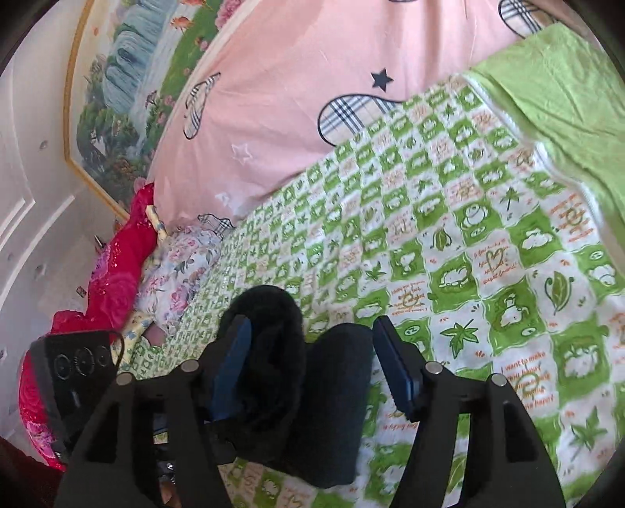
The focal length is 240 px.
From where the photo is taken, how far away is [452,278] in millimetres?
153

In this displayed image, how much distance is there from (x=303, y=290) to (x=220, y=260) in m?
0.44

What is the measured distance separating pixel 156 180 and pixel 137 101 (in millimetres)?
365

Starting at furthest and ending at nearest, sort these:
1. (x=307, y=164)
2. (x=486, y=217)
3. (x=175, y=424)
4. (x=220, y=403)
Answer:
(x=307, y=164), (x=486, y=217), (x=220, y=403), (x=175, y=424)

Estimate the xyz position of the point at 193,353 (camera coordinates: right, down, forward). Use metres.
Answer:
(-0.264, 0.212, 0.472)

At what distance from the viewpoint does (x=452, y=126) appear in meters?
0.22

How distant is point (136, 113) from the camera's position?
0.64m

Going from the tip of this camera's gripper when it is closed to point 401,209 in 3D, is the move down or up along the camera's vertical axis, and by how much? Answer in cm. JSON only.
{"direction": "up", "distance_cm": 8.9}

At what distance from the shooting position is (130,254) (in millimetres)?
659

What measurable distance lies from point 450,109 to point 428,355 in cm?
29.3

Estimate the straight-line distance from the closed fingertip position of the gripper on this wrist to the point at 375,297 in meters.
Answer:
0.10

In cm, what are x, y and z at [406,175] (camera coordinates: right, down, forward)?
(11.6, -10.0, 26.2)

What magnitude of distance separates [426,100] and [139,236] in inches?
35.77

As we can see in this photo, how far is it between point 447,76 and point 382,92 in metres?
0.12

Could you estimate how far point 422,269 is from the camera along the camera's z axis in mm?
181

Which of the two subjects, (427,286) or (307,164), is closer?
(427,286)

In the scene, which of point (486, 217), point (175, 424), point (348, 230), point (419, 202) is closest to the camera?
point (175, 424)

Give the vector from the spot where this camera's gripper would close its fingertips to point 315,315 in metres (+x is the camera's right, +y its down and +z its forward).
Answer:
(0.005, 0.026, 0.136)

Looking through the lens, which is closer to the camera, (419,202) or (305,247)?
(419,202)

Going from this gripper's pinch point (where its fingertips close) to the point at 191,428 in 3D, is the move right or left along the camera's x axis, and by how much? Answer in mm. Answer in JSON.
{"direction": "left", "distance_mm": 34}

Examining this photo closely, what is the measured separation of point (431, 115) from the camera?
25.3 centimetres

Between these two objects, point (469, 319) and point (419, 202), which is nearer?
point (469, 319)

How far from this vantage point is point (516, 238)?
11.9 centimetres

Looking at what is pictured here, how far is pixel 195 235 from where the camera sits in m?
0.79

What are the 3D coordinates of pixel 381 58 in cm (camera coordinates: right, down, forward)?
(11.9, -33.6, 28.6)

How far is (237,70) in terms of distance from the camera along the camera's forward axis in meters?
0.37

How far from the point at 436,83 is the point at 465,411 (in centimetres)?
42.7
